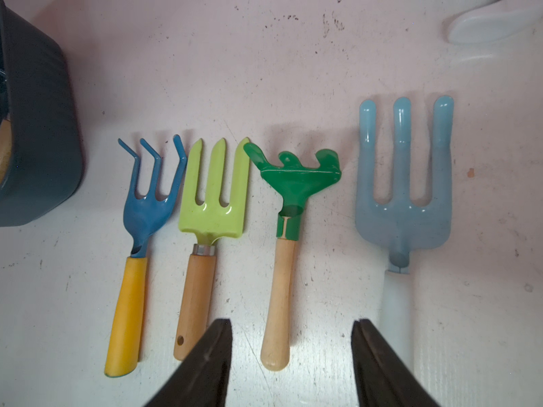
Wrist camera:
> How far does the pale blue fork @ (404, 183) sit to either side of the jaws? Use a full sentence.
I need to move sideways to line up with the pale blue fork @ (404, 183), and the move is 7.9 centimeters to the right.
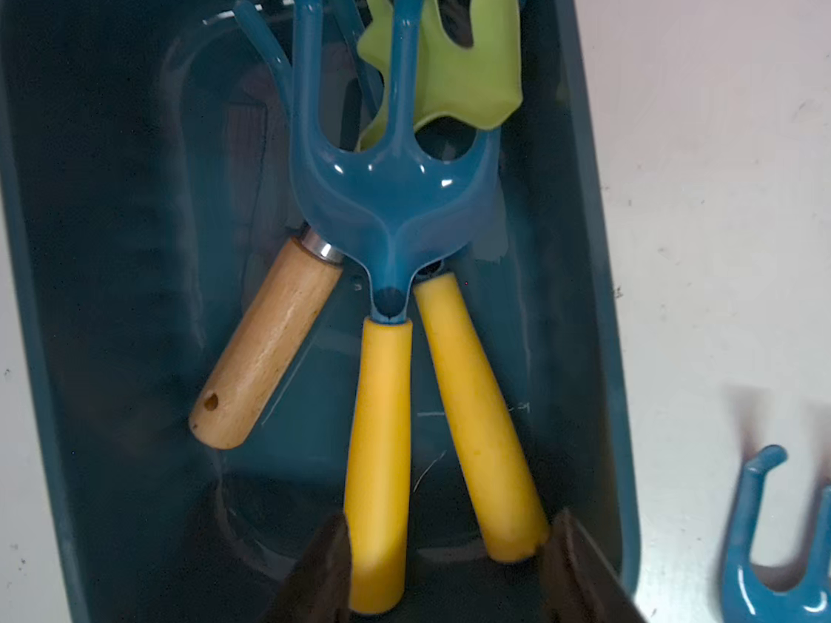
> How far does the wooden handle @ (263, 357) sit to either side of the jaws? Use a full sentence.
I need to move sideways to line up with the wooden handle @ (263, 357), and the move is 6.9 centimeters to the left.
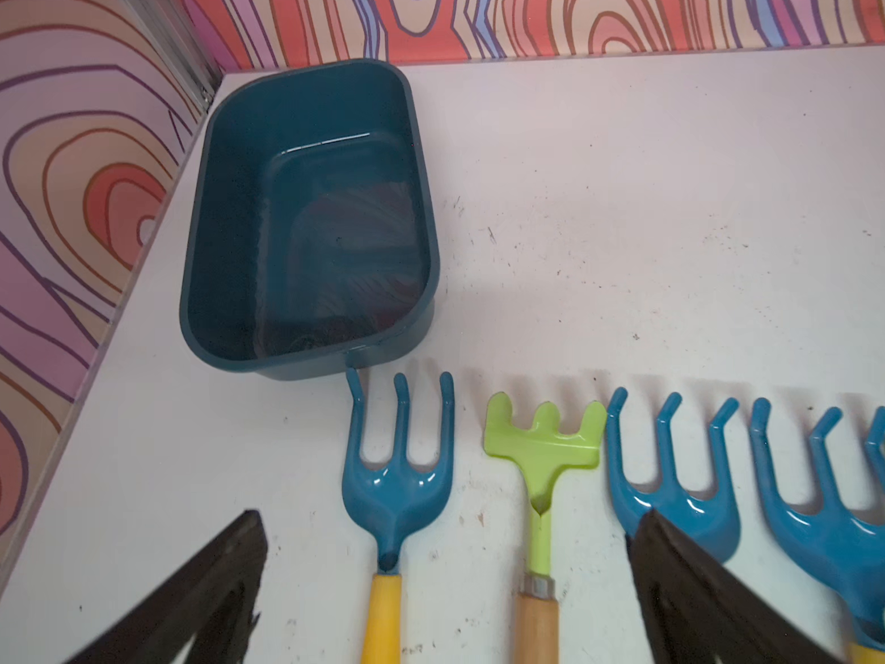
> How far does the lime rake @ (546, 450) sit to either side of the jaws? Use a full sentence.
I need to move sideways to line up with the lime rake @ (546, 450), and the move is 6.4 centimeters to the right.
